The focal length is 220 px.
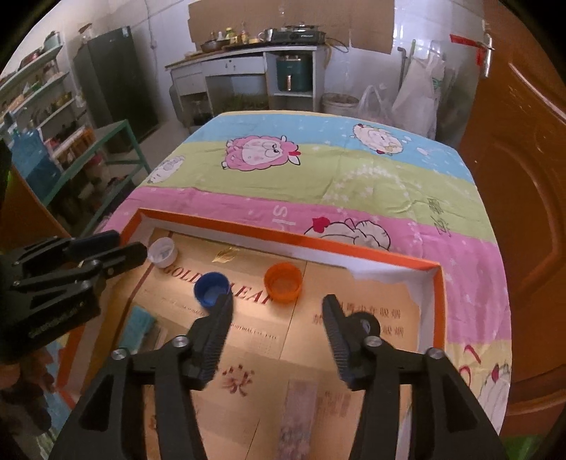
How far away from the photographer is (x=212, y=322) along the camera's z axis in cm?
8.8

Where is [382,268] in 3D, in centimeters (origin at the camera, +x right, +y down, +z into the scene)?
(8.3, 2.1, 16.2)

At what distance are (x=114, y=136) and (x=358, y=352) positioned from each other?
2715 mm

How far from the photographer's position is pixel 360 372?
0.212ft

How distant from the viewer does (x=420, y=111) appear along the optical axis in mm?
821

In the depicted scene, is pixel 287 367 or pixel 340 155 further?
pixel 340 155

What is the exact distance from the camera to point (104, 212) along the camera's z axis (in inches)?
45.18

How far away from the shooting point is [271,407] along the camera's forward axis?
118 mm

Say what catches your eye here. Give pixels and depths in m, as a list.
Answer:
- orange cap [283, 281]: 0.175 m
- blue cap [211, 288]: 0.169 m

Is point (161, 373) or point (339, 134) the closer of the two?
point (161, 373)

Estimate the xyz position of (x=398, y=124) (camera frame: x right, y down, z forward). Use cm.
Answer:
(68.4, -67.6, 97.9)

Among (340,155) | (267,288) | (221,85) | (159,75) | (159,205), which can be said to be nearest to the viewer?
(267,288)

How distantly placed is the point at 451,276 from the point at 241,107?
179.5 cm

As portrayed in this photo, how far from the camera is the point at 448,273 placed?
16.9cm

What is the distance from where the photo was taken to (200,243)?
0.677 feet

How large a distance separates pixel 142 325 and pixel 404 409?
213 mm

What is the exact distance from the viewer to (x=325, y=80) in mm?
1364

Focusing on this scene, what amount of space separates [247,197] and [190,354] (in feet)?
0.651
